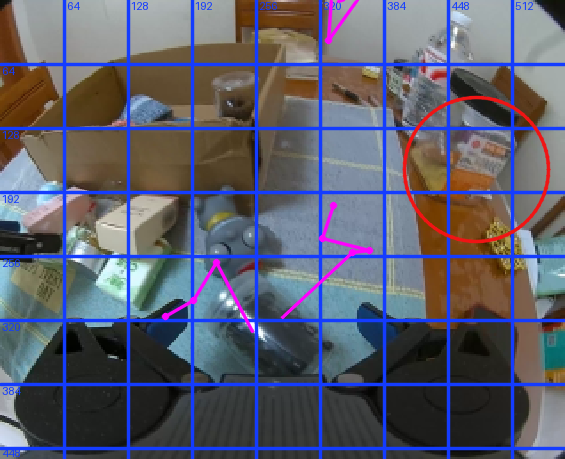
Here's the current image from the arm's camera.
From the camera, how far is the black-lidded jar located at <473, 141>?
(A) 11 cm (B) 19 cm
B
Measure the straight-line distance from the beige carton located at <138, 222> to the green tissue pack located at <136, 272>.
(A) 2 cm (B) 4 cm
B
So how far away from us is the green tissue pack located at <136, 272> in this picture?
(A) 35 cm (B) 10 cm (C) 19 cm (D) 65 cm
C
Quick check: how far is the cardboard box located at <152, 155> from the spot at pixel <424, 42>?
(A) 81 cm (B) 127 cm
B
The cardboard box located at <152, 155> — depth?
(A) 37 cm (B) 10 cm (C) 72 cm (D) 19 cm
D
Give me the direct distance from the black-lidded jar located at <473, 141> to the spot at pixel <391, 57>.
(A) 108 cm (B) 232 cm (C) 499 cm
A
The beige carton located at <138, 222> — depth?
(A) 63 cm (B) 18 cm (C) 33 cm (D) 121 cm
B
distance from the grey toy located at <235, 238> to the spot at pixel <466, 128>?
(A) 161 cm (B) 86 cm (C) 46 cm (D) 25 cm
D
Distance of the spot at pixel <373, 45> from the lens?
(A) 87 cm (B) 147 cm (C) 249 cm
A
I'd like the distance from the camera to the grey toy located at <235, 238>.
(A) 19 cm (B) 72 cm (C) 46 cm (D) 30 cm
A
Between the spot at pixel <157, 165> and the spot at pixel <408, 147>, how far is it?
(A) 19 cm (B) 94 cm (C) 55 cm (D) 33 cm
D
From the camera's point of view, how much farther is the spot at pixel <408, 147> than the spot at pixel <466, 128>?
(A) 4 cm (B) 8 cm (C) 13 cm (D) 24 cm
C
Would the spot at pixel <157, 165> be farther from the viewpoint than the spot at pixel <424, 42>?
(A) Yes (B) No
B
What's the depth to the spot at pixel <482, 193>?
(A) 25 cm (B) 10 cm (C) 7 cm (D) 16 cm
A
